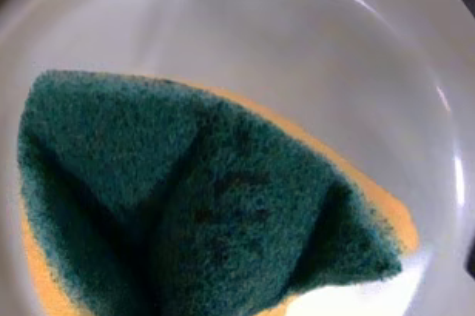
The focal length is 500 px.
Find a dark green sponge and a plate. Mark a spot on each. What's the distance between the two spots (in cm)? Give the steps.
Dark green sponge: at (198, 219), depth ≈ 8.4 cm
Plate: at (276, 6), depth ≈ 15.7 cm
Gap across the image ≈ 6.9 cm
Depth gap = 15.7 - 8.4 = 7.3 cm
Total distance = √(gap across the image² + depth gap²) = √(6.9² + 7.3²) = 10.0 cm
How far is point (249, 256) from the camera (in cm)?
8.4
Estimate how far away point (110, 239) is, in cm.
8.7
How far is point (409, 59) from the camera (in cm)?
16.9
